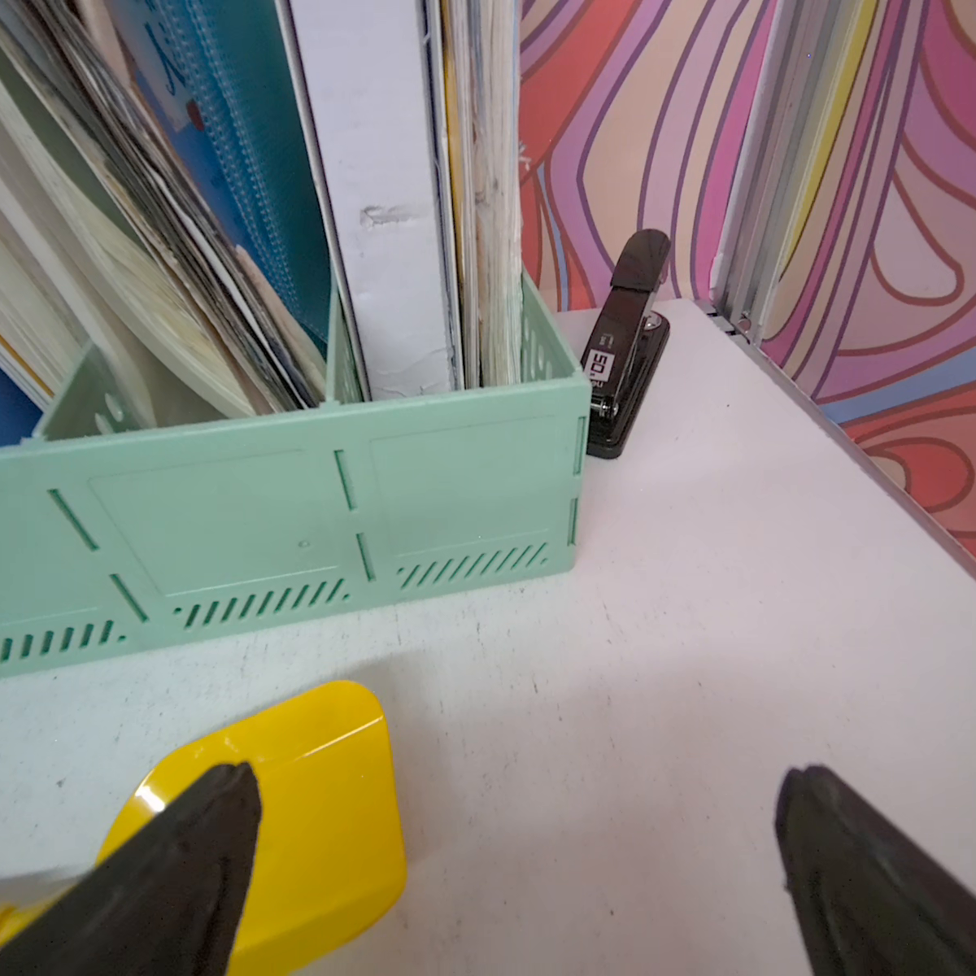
Query: Along the approach direction, how far is the yellow shovel at [314, 747] past the fingertips?
Result: About 65 mm.
Query: I need the approach-axis distance from the fingertips to the mint file organizer at [102, 540].
Result: About 94 mm.
Query: What's the left-right separation from the fingertips to the mint file organizer at [102, 540]?
Result: 146 mm left.
